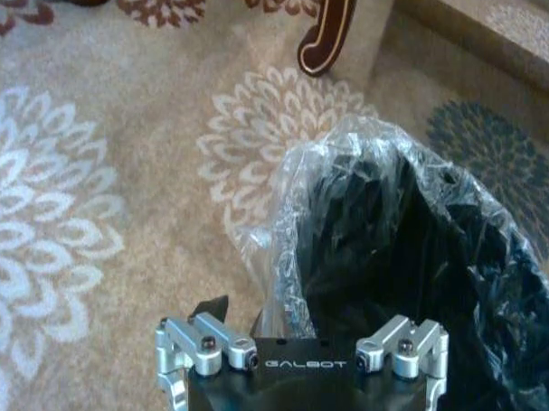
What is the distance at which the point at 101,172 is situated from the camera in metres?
0.489

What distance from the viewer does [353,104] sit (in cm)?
68.5

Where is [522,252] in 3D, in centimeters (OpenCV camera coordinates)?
(18.5, 2.6, 21.1)

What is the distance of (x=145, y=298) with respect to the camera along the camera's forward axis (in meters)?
0.416

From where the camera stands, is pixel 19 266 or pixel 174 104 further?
pixel 174 104

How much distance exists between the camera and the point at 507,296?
0.711 ft

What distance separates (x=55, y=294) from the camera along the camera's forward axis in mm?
396

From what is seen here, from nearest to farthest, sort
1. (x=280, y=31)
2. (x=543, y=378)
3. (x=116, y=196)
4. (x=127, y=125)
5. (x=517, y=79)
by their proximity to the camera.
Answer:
(x=543, y=378) < (x=116, y=196) < (x=127, y=125) < (x=280, y=31) < (x=517, y=79)

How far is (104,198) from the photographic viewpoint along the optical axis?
1.539ft

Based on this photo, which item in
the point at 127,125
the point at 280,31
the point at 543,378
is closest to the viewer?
the point at 543,378

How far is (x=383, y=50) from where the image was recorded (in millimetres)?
810

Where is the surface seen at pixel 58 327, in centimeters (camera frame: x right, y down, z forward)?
(-27.8, 11.8, 38.0)

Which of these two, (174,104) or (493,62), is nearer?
(174,104)

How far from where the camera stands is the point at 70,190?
0.464m

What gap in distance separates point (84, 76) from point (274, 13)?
0.471m

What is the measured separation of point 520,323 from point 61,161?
609mm

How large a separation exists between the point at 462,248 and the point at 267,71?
54.5 cm

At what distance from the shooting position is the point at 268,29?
0.750m

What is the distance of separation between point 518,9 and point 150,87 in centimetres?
139.4

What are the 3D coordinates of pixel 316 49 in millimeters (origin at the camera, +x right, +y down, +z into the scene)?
(95, -266, 660)

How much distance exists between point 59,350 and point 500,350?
472mm

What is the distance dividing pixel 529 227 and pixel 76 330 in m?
0.862

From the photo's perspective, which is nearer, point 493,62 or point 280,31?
point 280,31
